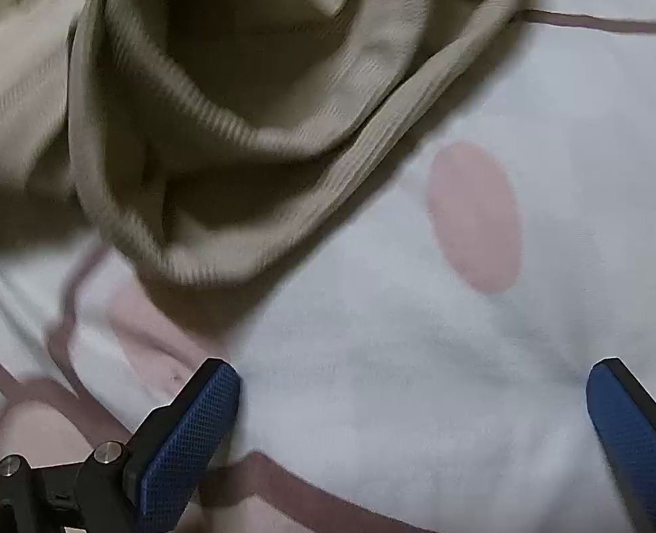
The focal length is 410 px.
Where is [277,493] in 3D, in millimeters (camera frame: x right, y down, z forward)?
(-15, 56, 92)

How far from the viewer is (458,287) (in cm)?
10.2

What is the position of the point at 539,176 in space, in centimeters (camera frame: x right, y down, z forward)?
(6.1, -2.6, 10.8)

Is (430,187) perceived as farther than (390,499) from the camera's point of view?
Yes

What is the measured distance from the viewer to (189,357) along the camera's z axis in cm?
11.3

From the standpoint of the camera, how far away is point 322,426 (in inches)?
3.79

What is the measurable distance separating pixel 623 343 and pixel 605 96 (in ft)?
0.293

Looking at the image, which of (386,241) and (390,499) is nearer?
(390,499)

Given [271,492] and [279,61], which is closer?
[271,492]

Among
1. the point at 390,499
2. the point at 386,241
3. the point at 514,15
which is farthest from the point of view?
the point at 514,15

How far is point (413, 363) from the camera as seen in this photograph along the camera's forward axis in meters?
0.097

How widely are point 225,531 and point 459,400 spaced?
71mm

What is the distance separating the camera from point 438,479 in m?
0.085

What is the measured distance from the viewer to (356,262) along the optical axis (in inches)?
4.39

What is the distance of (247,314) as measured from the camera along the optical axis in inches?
4.46

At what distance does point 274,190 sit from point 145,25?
0.061 m

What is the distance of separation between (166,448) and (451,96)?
13.0 centimetres

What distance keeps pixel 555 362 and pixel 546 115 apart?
3.17 inches

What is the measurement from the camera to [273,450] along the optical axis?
0.097m

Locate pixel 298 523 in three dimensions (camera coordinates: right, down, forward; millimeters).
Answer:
(-10, 62, 88)

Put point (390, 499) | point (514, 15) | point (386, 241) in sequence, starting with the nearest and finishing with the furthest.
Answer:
point (390, 499) → point (386, 241) → point (514, 15)

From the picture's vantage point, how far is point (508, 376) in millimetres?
90
